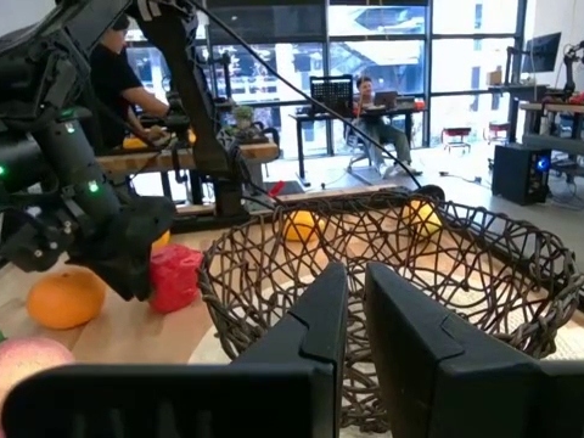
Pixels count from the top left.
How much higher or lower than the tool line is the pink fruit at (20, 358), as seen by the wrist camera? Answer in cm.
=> down by 13.5
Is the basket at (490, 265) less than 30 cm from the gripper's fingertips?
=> No.
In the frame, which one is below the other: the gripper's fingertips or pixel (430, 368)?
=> Pixel (430, 368).
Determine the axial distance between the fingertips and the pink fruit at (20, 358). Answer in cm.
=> 13.3
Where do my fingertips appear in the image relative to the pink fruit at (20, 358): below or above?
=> Above.
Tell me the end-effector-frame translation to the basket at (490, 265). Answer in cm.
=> right by 19.1, down by 16.9, forward by 34.5
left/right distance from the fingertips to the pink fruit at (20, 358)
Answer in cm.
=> left by 23.0
